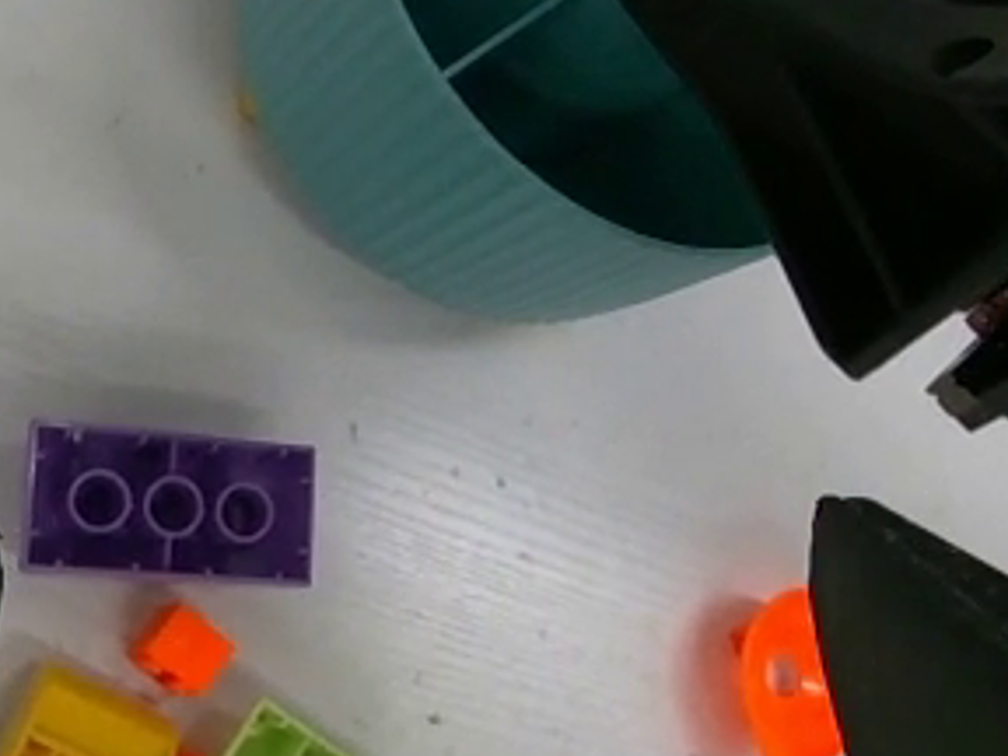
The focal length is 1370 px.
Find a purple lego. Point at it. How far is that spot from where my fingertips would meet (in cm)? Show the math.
Where the fingertips would meet: pixel (393, 529), depth: about 14.9 cm
Purple lego: pixel (145, 502), depth: about 29.0 cm
Forward = object depth - fingertip depth = 29.0 - 14.9 = 14.1 cm
Right of the fingertips: about -5.8 cm
Down from the fingertips: about 1.0 cm
Total distance = sqrt(forward^2 + right^2 + down^2) = sqrt(14.1^2 + (-5.8)^2 + 1.0^2) = 15.3 cm
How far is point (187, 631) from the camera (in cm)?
29.6
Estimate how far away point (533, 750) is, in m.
0.35
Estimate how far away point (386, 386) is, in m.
0.35
